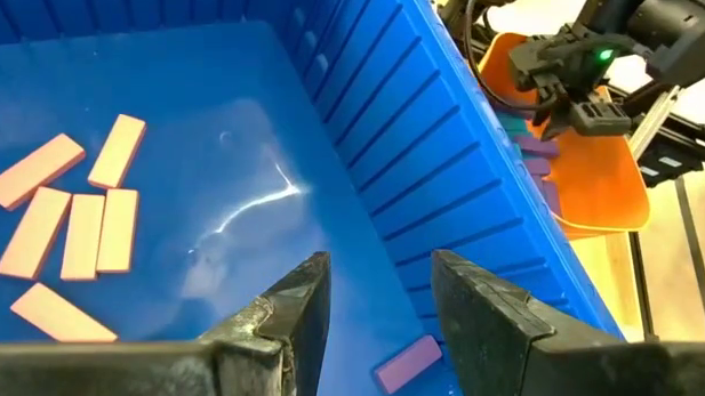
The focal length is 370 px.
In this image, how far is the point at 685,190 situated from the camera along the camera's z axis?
78.96 inches

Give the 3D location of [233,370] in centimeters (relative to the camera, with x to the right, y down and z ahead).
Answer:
(-1.3, 1.8, 3.9)

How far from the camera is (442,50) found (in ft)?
0.925

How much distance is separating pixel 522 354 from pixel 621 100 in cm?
80.8

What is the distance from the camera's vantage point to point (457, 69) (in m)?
0.278

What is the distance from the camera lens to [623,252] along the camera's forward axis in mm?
564

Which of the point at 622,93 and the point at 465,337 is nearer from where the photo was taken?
the point at 465,337

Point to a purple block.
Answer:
(407, 363)

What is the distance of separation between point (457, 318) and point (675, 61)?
0.376 metres

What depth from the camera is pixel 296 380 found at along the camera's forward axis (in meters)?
0.064

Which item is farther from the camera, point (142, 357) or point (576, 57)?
point (576, 57)

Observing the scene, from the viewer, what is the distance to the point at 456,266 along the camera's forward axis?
0.091 metres

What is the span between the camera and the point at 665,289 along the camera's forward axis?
65.44 inches

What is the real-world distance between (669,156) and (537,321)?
0.919 m

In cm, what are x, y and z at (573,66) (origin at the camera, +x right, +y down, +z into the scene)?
(23.7, -14.1, 39.6)

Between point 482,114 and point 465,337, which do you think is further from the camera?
point 482,114

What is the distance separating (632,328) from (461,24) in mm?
511

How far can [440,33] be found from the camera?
289 mm
